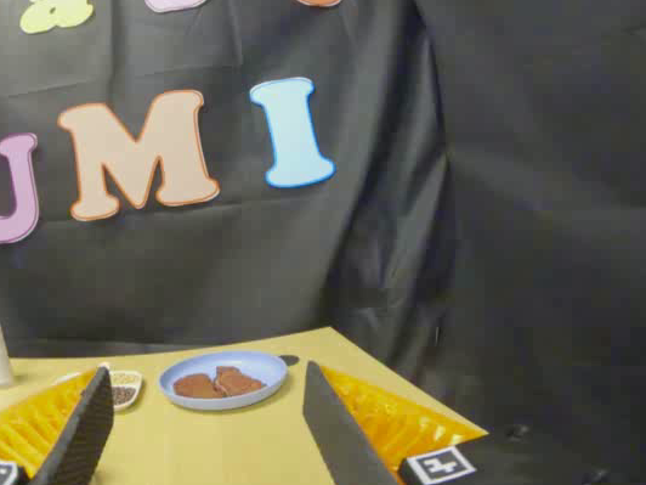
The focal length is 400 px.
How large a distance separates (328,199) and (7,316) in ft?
3.059

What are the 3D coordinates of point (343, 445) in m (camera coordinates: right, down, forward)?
(0.011, 0.073, 0.111)

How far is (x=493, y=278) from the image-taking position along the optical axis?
0.940m

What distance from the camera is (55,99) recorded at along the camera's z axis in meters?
0.807

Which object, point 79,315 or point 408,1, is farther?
point 408,1

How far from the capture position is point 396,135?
101.9cm

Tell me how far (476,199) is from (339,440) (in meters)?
0.961

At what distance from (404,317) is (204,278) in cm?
51.8

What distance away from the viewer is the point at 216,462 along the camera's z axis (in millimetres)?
382

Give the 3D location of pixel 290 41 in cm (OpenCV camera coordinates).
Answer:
(-5.6, -63.1, 97.4)

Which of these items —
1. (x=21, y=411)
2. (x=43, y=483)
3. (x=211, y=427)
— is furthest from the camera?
(x=211, y=427)

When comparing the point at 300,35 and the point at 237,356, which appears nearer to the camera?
the point at 237,356

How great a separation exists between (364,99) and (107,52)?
71.4 centimetres

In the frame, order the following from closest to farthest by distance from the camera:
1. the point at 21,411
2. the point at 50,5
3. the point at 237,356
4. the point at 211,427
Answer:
1. the point at 21,411
2. the point at 211,427
3. the point at 237,356
4. the point at 50,5

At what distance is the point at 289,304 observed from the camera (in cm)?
95.6

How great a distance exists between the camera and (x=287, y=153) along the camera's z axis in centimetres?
96.9

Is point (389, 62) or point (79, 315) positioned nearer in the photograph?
point (79, 315)

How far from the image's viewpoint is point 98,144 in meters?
0.853

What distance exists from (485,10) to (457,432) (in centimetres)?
108.1

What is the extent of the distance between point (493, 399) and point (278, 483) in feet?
2.582

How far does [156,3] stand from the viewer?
2.858ft

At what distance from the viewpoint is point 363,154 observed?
0.973 meters

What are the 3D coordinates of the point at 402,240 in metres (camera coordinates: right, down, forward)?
(0.206, -0.005, 1.009)
